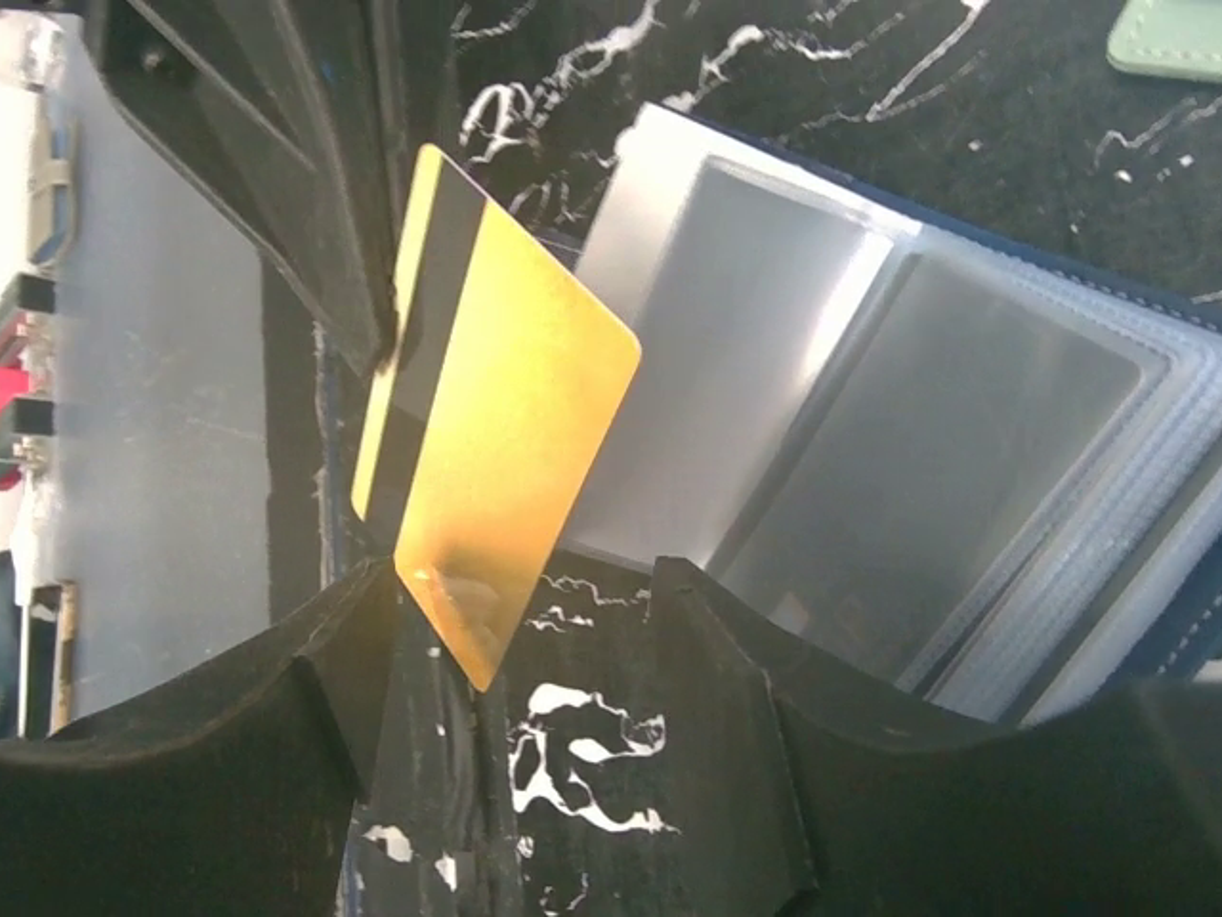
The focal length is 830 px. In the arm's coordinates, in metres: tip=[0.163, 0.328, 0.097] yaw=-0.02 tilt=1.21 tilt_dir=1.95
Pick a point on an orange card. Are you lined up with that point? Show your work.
Orange card: at (505, 459)
Going straight down, the gripper lands at: (490, 565)
Error right in the picture ≈ 0.017 m
Error up in the picture ≈ 0.015 m
Picture right, in the arm's axes = (cos(yaw), sin(yaw)) = (cos(-0.02), sin(-0.02)) = (1.000, -0.020)
Picture up, in the arm's axes = (-sin(yaw), cos(yaw)) = (0.020, 1.000)
Move = error right * picture right + error up * picture up = 0.017 * (1.000, -0.020) + 0.015 * (0.020, 1.000) = (0.017, 0.015) m
Target = tip + move = (0.163, 0.328) + (0.017, 0.015) = (0.180, 0.343) m
Length of the move = sqrt(0.017^2 + 0.015^2) = 0.023 m
Lined up (within 0.02 m)? 0.023 >= 0.02, so no
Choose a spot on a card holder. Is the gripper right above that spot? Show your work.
Card holder: at (946, 442)
Going straight down, the gripper lands at: (490, 565)
Error right in the picture ≈ 0.062 m
Error up in the picture ≈ 0.021 m
Picture right, in the arm's axes = (cos(yaw), sin(yaw)) = (cos(-0.02), sin(-0.02)) = (1.000, -0.020)
Picture up, in the arm's axes = (-sin(yaw), cos(yaw)) = (0.020, 1.000)
Move = error right * picture right + error up * picture up = 0.062 * (1.000, -0.020) + 0.021 * (0.020, 1.000) = (0.062, 0.020) m
Target = tip + move = (0.163, 0.328) + (0.062, 0.020) = (0.225, 0.348) m
Length of the move = sqrt(0.062^2 + 0.020^2) = 0.065 m
Lined up (within 0.02 m)? 0.065 >= 0.02, so no
